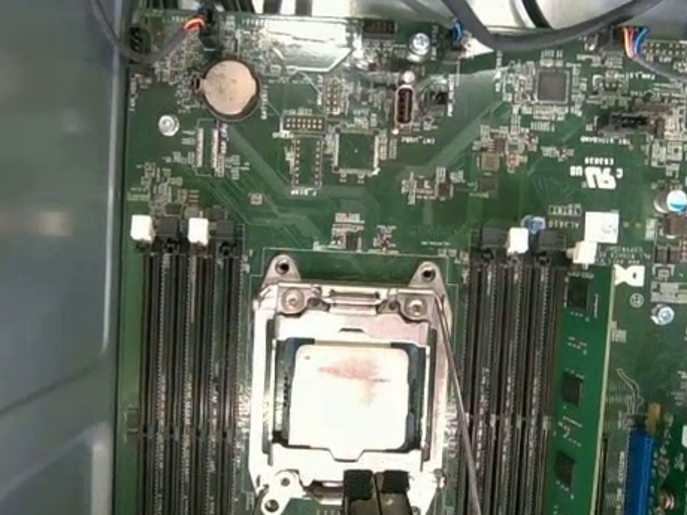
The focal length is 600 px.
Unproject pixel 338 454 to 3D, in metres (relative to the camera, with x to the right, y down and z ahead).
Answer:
(-0.002, 0.075, 0.224)

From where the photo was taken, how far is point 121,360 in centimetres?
22.8

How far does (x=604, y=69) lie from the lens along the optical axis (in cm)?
22.8

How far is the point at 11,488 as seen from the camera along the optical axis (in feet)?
0.535

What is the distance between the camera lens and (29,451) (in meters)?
0.170

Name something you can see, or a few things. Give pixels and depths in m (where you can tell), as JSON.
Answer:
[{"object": "thin wire locking lever", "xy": [469, 460]}, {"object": "cpu cover", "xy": [271, 379], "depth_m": 0.225}]

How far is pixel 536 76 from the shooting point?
22.7 cm

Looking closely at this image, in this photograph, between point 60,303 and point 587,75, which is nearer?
point 60,303

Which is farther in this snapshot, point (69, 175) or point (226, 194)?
point (226, 194)

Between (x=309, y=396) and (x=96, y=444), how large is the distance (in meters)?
0.083

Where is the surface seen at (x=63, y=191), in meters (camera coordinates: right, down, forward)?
(-0.088, -0.021, 0.186)

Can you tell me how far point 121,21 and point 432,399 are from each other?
184 mm

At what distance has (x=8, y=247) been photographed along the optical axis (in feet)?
0.508

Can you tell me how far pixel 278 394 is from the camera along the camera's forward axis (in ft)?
0.744

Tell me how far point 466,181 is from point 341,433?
10.7 cm

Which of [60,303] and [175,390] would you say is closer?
[60,303]

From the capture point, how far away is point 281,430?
0.748 ft

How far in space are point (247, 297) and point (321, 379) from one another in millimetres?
42
